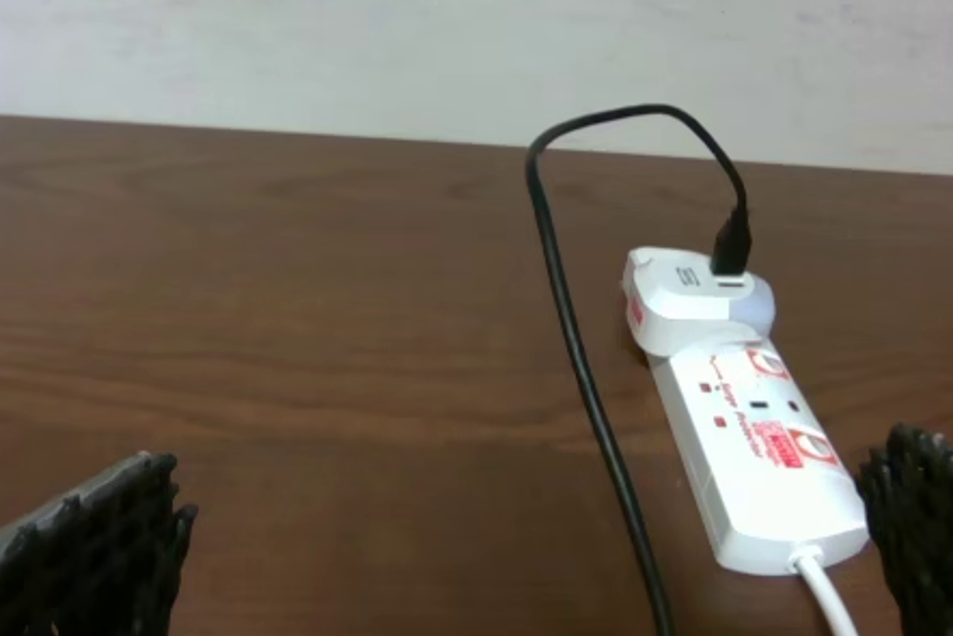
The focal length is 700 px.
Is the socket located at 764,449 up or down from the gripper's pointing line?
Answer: down
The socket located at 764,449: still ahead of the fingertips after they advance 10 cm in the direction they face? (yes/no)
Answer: yes
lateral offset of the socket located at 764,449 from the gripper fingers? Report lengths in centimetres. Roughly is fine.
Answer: right 11 cm
